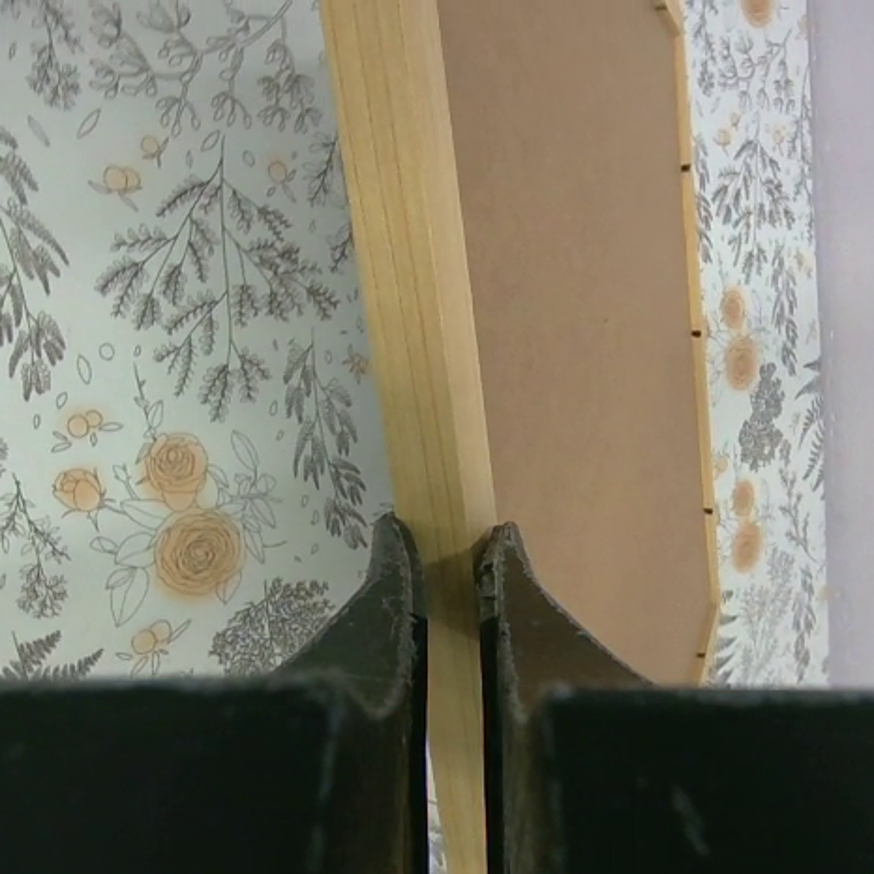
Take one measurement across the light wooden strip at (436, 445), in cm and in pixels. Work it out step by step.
Physical span ~ 1.8 cm
Edges: (389, 452), (484, 438)
Span in pixels = sqrt((484 - 389)**2 + (452 - 438)**2) = 96 px
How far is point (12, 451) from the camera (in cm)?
28.1
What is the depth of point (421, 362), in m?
0.13
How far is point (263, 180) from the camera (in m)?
0.33
